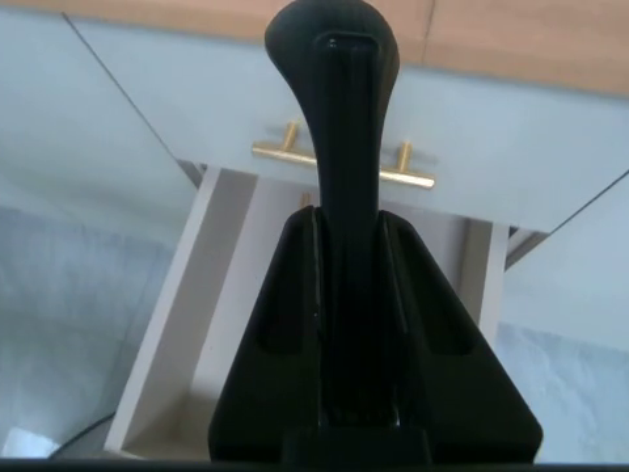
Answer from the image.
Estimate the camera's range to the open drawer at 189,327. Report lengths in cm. Close to 50 cm.
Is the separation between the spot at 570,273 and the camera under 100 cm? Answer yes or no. Yes
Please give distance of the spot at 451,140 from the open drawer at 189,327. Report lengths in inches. Looks like 14 in.
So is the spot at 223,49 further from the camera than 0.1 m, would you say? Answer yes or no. Yes
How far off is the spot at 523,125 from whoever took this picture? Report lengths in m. Depth: 0.27 m.
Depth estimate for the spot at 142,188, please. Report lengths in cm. It's about 58 cm away.
